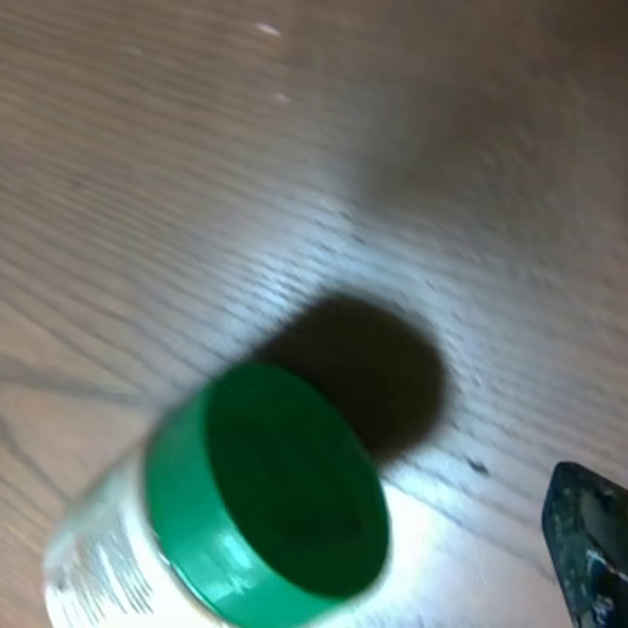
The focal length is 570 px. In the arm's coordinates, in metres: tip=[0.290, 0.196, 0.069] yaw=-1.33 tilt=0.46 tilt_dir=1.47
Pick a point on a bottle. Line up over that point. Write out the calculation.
Bottle: pixel (224, 532)
Spot straight below the gripper: (366, 362)
Error right in the image ≈ -0.014 m
Error up in the image ≈ -0.020 m
Image right, in the arm's axes = (cos(yaw), sin(yaw)) = (cos(-1.33), sin(-1.33)) = (0.238, -0.971)
Image up, in the arm's axes = (-sin(yaw), cos(yaw)) = (0.971, 0.238)
Move = error right × image right + error up × image up = -0.014 × (0.238, -0.971) + (-0.020) × (0.971, 0.238) = (-0.023, 0.009) m
Target = tip + move = (0.290, 0.196) + (-0.023, 0.009) = (0.267, 0.205) m
Distance to move = √((-0.023)² + 0.009²) = 0.025 m
Lined up to begin with (within 0.02 m)? 0.025 ≥ 0.02, so no
